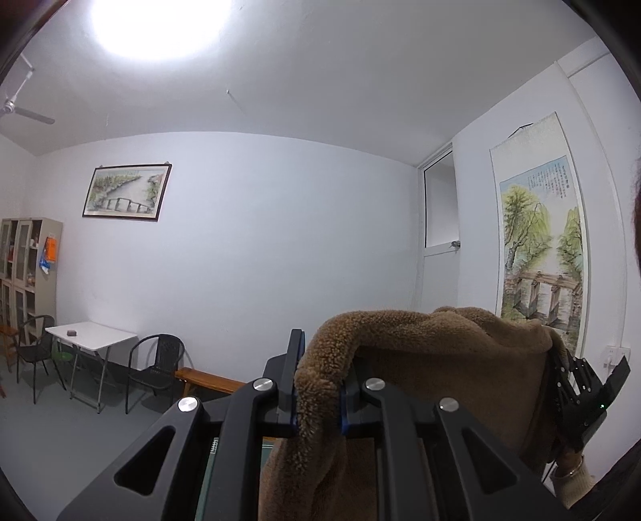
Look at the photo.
| further back: pixel <189, 330> or pixel <427, 163> | pixel <427, 163> |
| pixel <337, 265> camera depth | 8 ft |
| sensor-to-pixel <150, 170> distance | 6 ft |
| pixel <217, 218> z distance from camera | 7 ft |
| pixel <354, 295> depth estimate | 8 ft |
